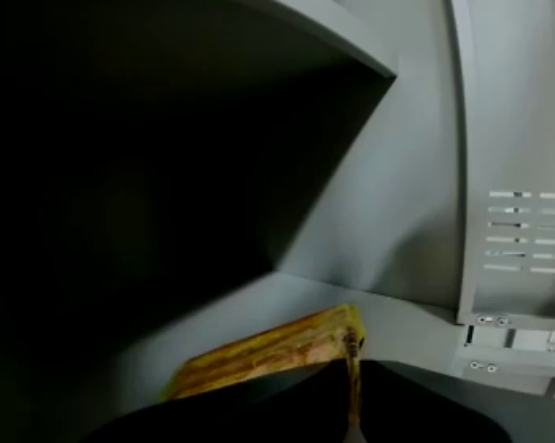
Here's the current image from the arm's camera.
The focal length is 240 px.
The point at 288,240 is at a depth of 0.290 meters.
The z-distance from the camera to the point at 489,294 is 0.127 meters.
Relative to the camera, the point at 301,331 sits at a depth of 0.133 meters.
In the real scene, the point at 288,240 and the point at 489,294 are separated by 0.218 meters, point to point.
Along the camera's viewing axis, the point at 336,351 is 0.109 meters out.
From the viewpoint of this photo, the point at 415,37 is 0.139 meters away.
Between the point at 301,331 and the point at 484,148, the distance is 0.169 meters.
